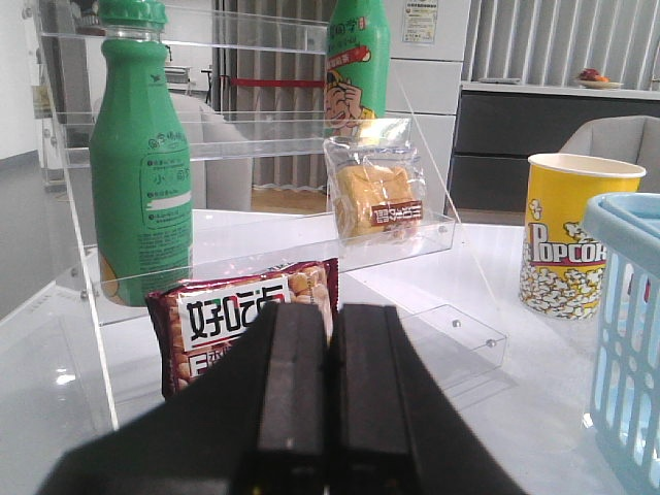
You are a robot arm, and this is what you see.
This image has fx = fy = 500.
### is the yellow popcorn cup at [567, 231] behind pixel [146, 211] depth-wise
Yes.

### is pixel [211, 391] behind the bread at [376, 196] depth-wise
No.

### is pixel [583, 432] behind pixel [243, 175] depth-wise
No.

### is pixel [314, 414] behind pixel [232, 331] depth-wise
No.

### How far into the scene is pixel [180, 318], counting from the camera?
Approximately 32.4 cm.

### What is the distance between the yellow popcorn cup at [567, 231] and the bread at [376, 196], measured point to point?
Approximately 23.2 cm.

